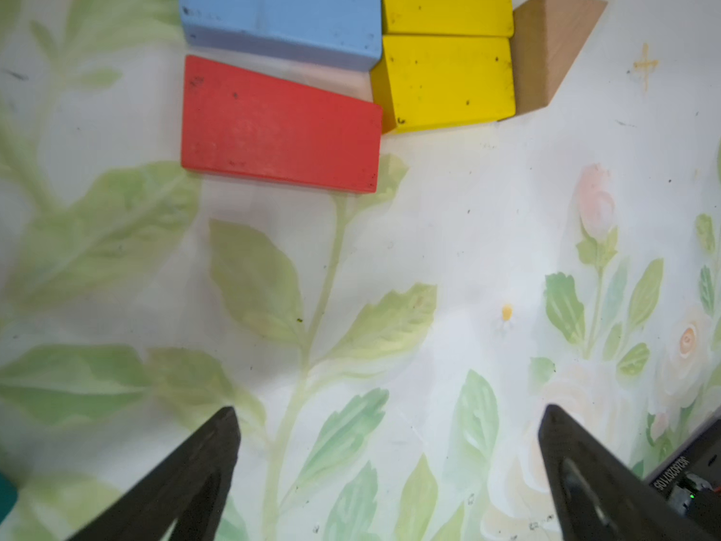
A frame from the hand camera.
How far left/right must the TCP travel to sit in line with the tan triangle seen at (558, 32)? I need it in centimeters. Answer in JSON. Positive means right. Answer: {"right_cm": 6.6}
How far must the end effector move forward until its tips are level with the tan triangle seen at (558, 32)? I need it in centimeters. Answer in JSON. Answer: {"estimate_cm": 8.9}
